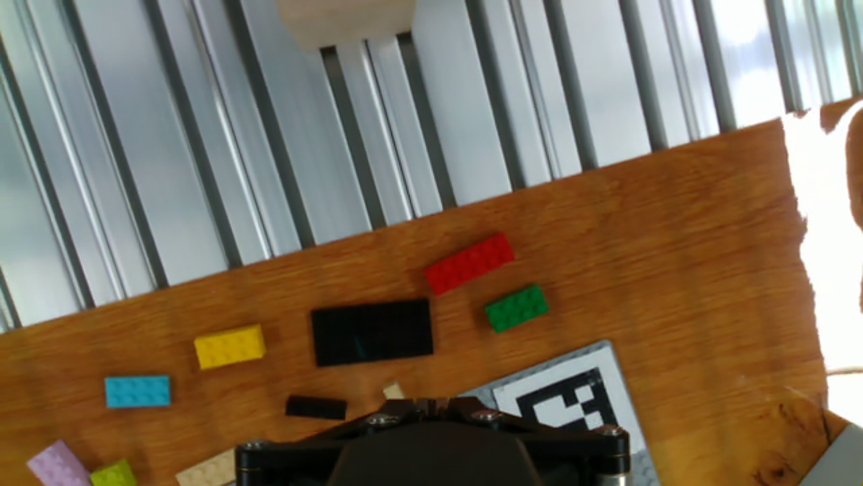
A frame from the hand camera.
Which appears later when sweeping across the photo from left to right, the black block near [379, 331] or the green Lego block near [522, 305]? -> The green Lego block.
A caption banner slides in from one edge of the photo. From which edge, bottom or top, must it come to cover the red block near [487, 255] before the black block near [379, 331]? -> Top.
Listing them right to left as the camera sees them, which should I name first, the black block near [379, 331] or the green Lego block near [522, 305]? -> The green Lego block.
